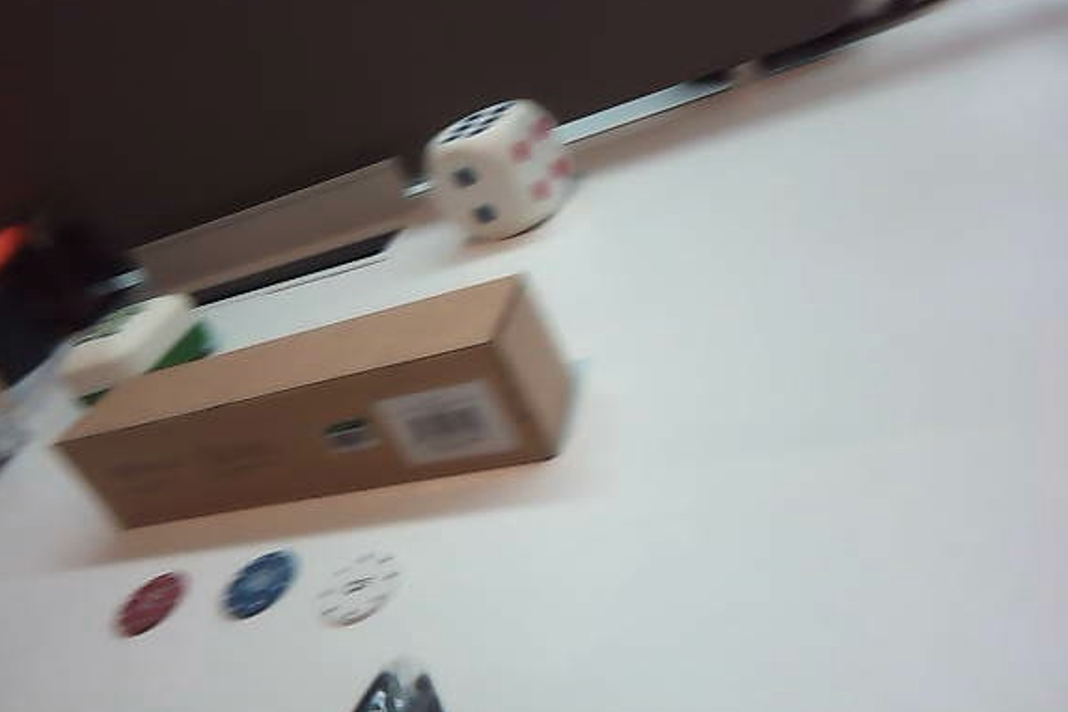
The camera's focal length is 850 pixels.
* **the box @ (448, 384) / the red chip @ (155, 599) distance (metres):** 0.19
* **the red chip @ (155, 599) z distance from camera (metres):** 0.43
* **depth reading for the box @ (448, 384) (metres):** 0.38
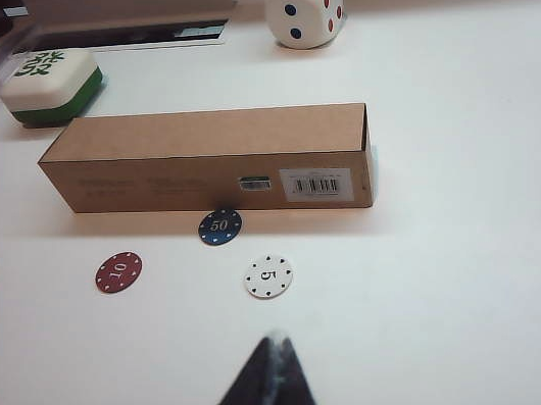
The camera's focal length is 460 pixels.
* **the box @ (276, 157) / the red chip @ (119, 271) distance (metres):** 0.16
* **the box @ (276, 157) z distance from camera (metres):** 0.38
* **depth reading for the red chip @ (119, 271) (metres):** 0.39
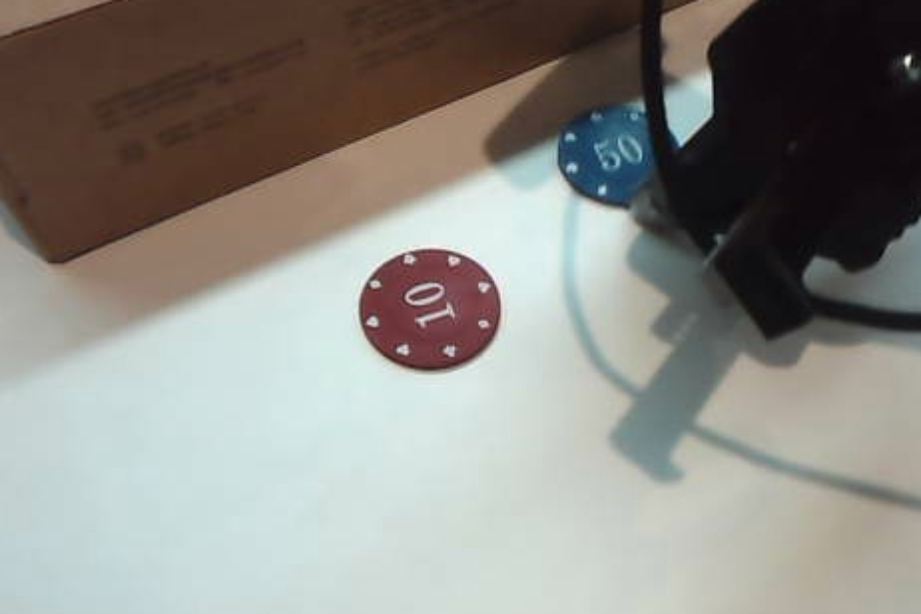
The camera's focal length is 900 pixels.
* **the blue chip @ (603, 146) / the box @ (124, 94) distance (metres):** 0.13
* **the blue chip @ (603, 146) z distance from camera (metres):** 0.28
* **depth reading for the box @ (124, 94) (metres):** 0.23
